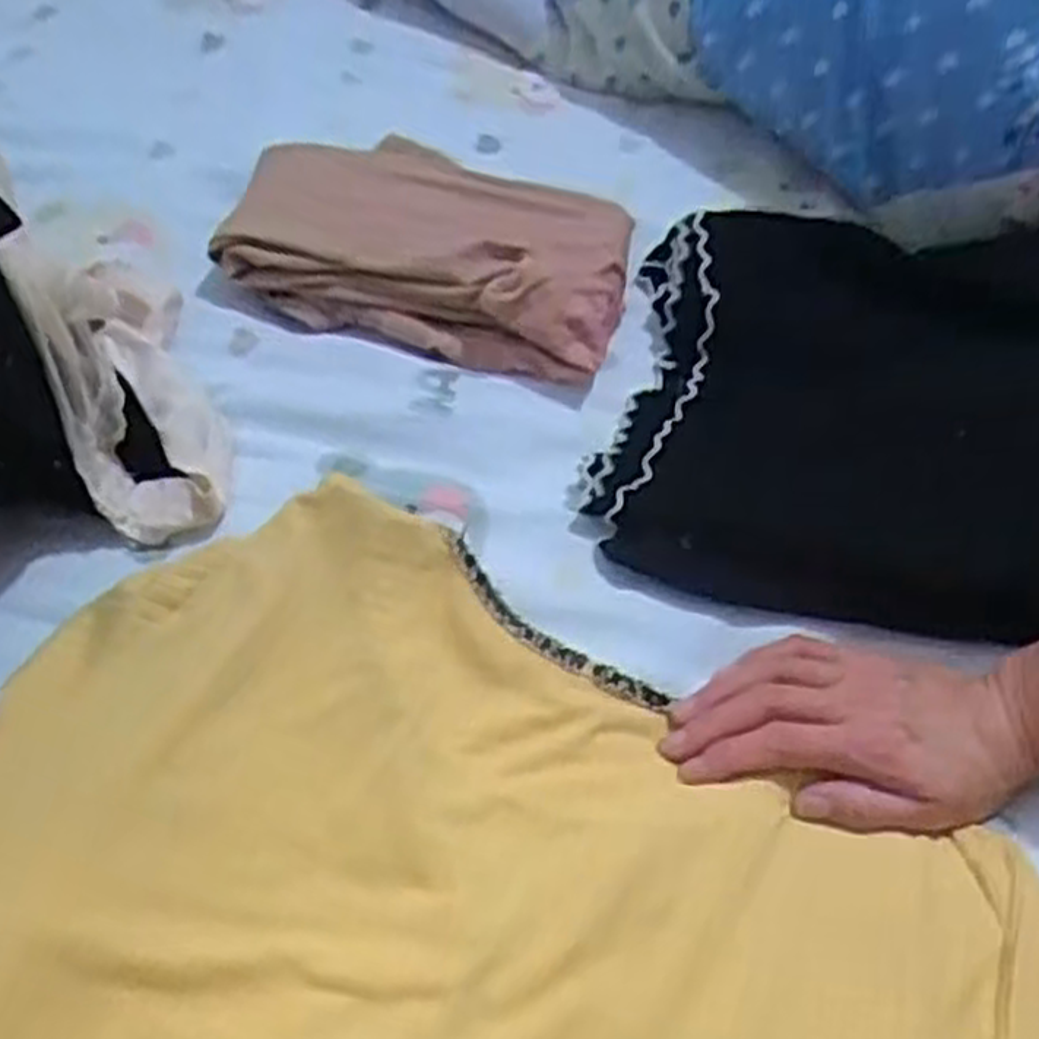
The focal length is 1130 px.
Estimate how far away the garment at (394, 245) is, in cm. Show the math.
Opposite edges: (227, 215), (622, 314)
Physical size ≈ 25.1 cm
Size in the image = √((622 − 227)² + (314 − 215)²) = 407 px
Distance from the camera = focal length × physical size ÷ size in the image = 1130 × 25.1 ÷ 407 = 69.7 cm
